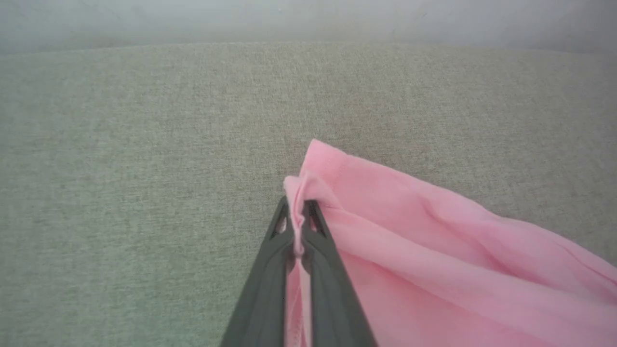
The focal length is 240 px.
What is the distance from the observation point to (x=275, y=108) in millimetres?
141

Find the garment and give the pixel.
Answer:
[414, 250]

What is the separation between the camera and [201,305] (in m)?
0.104

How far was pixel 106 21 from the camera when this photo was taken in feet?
0.811

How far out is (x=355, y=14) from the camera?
0.280 meters

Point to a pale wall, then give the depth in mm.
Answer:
[308, 19], 279 mm

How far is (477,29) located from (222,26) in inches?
13.29

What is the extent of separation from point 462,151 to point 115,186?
19.8 cm

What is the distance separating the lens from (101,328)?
96 millimetres

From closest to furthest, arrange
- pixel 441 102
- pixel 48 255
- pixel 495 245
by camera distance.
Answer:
pixel 48 255 → pixel 495 245 → pixel 441 102

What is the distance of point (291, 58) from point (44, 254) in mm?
168

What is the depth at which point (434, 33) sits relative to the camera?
318mm

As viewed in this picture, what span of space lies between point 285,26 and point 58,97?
241mm

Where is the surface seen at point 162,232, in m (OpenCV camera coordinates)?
(-0.069, 0.023, 0.110)

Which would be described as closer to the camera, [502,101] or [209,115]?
[209,115]

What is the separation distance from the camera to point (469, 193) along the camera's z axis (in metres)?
0.141

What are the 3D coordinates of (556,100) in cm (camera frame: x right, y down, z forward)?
(20.5, -6.9, 18.4)

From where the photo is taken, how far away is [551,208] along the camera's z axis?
14.8 cm
